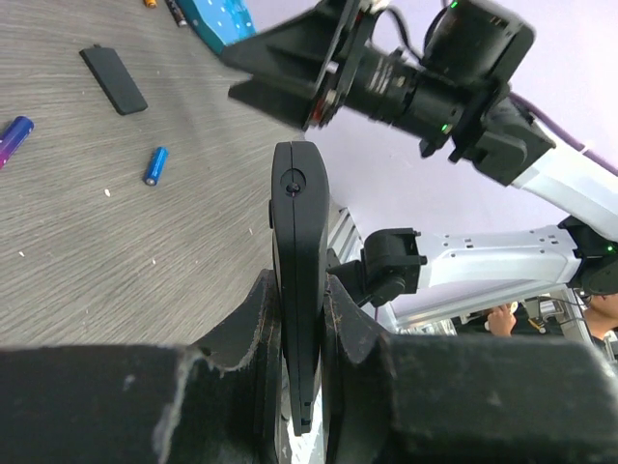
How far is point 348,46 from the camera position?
0.998ft

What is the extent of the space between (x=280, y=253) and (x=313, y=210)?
13 millimetres

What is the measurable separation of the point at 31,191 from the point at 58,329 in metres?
0.085

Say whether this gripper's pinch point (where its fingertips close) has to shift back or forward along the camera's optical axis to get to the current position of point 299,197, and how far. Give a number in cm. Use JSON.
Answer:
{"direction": "back", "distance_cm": 6.2}

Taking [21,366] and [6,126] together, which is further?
[6,126]

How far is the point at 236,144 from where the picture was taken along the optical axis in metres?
0.486

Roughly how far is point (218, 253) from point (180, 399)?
0.353 m

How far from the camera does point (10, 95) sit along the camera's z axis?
0.781 feet

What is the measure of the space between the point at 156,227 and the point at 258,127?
0.989 ft

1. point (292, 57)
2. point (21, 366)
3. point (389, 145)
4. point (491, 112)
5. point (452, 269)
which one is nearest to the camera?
point (21, 366)

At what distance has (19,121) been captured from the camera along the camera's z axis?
0.229 metres

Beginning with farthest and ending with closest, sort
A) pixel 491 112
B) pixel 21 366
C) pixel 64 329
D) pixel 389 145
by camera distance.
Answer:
pixel 389 145, pixel 491 112, pixel 64 329, pixel 21 366

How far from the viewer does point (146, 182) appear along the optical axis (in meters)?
0.318

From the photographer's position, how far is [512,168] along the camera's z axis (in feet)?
1.153

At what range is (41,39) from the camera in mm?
273

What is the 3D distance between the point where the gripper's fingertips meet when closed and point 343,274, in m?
0.379

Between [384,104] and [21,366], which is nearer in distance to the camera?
[21,366]

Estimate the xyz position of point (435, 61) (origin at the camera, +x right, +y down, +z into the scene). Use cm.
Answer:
(10.2, -14.0, 30.5)

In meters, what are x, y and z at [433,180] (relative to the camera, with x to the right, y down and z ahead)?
(0.252, -0.110, 0.775)

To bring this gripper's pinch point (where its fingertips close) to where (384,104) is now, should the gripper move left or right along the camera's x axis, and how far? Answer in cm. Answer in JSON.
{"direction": "right", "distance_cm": 6.8}

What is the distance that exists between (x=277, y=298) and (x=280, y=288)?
0.050ft

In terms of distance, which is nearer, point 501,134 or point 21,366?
point 21,366

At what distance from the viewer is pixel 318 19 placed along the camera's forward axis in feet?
0.933

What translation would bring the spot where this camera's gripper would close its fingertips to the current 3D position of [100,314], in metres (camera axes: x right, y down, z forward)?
(-0.132, 0.034, 0.094)

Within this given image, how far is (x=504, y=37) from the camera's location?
28.1cm

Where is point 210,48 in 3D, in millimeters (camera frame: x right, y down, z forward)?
(-135, -252, 513)

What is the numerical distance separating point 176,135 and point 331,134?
0.442 m
